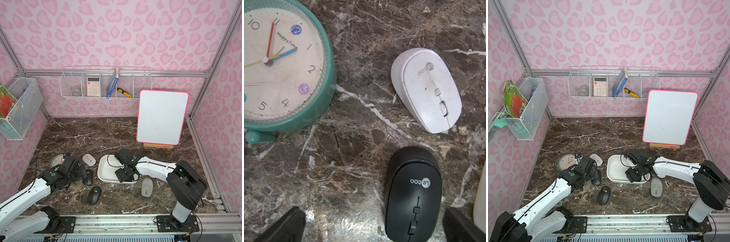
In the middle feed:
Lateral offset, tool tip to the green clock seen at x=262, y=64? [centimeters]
10.8 cm left.
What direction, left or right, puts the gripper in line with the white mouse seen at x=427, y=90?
Right.
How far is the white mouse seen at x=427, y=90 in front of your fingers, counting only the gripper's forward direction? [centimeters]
Approximately 9.7 cm.
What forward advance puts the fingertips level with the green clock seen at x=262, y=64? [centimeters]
Approximately 9.4 cm.
